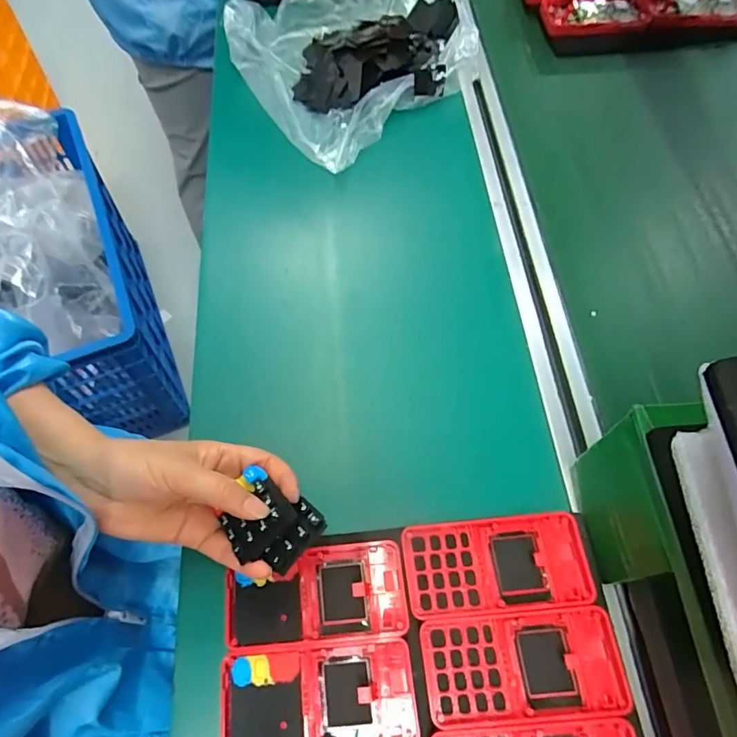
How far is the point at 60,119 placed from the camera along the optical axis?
117.7 cm

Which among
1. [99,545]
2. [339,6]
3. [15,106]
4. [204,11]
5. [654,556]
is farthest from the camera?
[15,106]

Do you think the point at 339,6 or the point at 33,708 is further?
the point at 339,6

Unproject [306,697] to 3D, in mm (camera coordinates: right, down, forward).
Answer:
(-40, 212, 287)

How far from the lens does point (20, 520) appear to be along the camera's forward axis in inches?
9.58

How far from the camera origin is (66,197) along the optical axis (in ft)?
3.941

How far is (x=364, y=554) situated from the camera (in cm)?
32.9

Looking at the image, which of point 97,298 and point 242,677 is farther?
point 97,298

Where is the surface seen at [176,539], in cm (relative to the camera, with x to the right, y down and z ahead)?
(-13.0, 11.5, 30.5)

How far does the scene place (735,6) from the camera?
714 mm

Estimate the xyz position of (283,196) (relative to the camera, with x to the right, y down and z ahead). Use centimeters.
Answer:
(-10.5, -20.2, 60.0)

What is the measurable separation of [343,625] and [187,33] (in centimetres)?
87.3

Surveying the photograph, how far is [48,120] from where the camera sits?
113.7 cm

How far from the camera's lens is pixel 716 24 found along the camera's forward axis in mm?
710

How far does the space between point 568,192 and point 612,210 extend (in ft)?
0.220

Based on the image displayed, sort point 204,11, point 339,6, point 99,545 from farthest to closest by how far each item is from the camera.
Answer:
point 204,11 → point 339,6 → point 99,545

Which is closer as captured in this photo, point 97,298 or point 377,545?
point 377,545

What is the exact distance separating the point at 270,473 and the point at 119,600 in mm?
156

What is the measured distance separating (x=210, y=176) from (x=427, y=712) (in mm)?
630

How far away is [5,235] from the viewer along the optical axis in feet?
3.405

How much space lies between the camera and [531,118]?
2.389 feet

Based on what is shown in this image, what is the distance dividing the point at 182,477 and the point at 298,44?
0.589m

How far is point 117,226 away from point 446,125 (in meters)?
0.985
